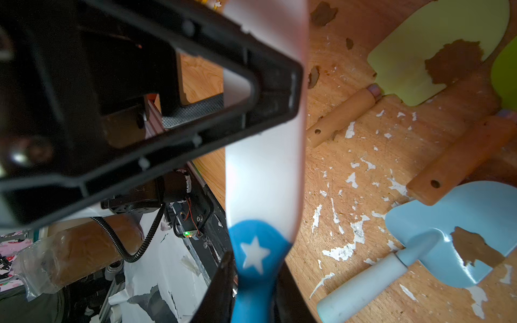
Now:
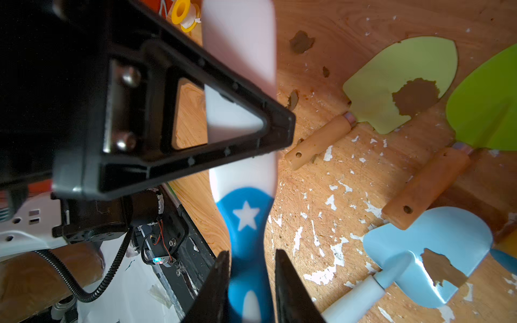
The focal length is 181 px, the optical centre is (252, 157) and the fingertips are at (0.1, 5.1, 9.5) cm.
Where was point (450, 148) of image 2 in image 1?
[493, 117]
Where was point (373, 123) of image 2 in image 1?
[401, 95]
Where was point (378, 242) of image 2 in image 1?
[402, 220]
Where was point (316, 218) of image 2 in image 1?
[336, 196]
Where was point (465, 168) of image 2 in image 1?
[510, 139]
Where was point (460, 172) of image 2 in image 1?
[504, 143]
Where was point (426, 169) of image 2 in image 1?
[460, 141]
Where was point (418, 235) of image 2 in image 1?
[448, 212]
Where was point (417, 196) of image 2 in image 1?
[447, 169]
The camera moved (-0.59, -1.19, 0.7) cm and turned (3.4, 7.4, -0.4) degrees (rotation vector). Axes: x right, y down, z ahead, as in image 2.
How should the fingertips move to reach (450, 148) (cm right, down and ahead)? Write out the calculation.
Same point in image 1: (493, 117)
Lens distortion: small
Corrected for the turn = (493, 117) rotated by (-3.4, -7.4, 0.4) degrees = (436, 134)
Disparity in x = 436 − 450 = -14 px
Pixels from centre = 436 − 252 = 184 px
Depth = (focal length × move right − pixels from centre × move ahead) / disparity = (181 × (-0.59) − 184 × 0.7) / (-14) = (-106.79 − 128.8) / (-14) = -235.59 / (-14) = 16.8 cm
Right of the camera = (x − centre x) × depth / focal length = (450 − 252) × 16.8 / 181 = 18.4 cm
Down from the camera = (y − centre y) × depth / focal length = (148 − 157) × 16.8 / 181 = -0.8 cm
From the fingertips = (right, down, depth) − fingertips = (18.4, -0.8, 16.8) − (0.1, 5.1, 9.5) = (18.3, -5.9, 7.3) cm
Between the fingers? no
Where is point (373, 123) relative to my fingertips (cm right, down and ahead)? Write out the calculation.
Same point in image 1: (401, 95)
Lens distortion: small, but non-square pixels can throw off triangulation
Estimated depth ≈ 20.4 cm
Right of the camera ≈ 13.6 cm
Down from the camera ≈ -3.5 cm
From the fingertips = (right, down, depth) − fingertips = (13.6, -3.5, 20.4) − (0.1, 5.1, 9.5) = (13.5, -8.6, 10.9) cm
Between the fingers? no
